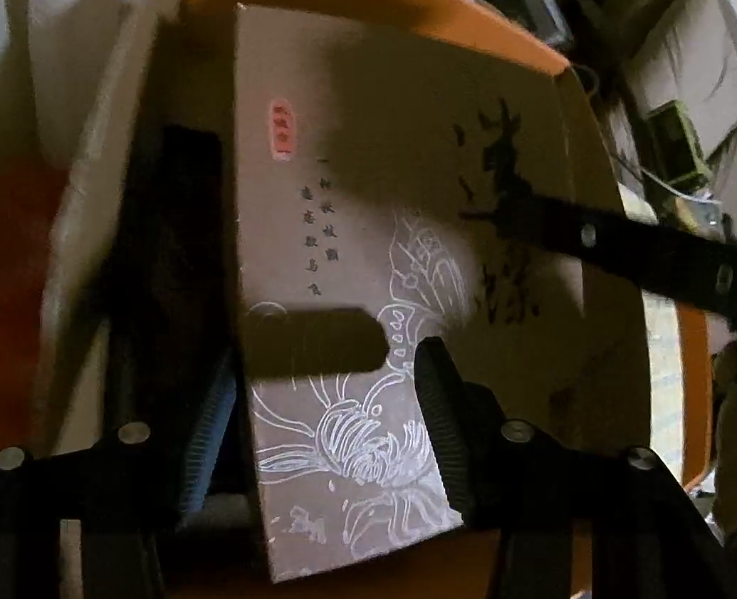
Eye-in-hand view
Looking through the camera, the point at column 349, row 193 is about 5.1 inches away.
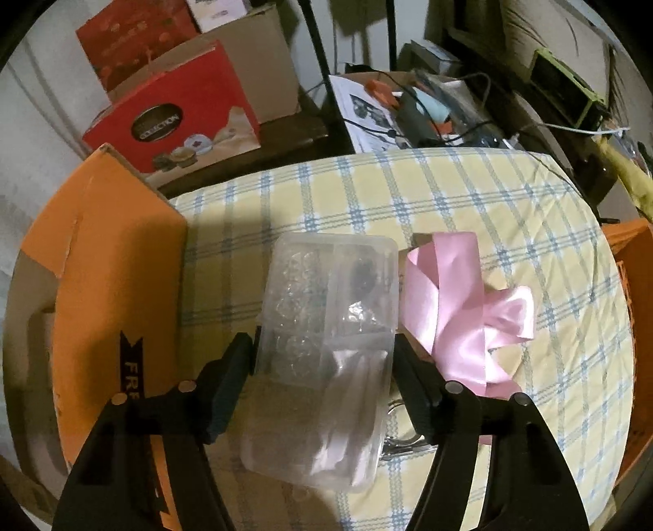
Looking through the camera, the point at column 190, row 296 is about 6.0 inches away.
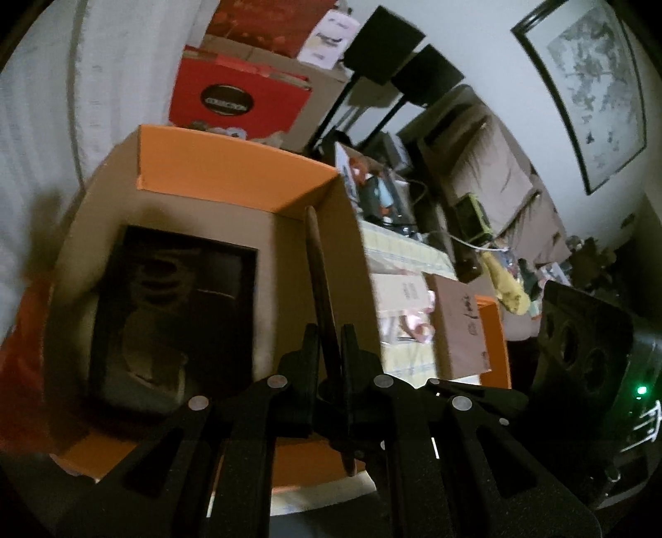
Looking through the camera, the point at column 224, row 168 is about 9.6 inches away.
